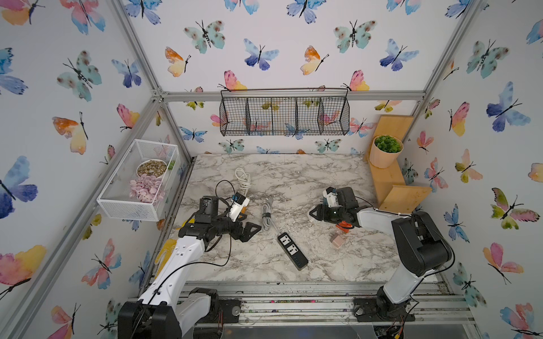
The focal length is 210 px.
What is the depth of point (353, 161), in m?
1.220
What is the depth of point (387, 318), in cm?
70.1
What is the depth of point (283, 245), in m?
0.879
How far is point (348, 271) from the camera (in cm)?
84.3
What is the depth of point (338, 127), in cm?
100.1
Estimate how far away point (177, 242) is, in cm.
54.2
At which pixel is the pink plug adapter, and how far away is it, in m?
(338, 241), 0.899 m
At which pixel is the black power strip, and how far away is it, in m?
(293, 252), 0.860 m
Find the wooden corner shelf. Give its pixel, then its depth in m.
(392, 196), 0.870 m
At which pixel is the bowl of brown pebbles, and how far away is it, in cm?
(158, 168), 71.2 cm
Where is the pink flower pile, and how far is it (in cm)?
(147, 189), 63.0 cm
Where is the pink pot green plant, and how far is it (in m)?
(385, 149), 1.015 m
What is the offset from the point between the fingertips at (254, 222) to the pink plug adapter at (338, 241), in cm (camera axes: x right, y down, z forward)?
33.9, 10.4, 10.2
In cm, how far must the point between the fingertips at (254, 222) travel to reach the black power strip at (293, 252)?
20.9
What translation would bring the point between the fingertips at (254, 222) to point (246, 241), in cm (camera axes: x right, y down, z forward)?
-1.7, 4.4, -9.3
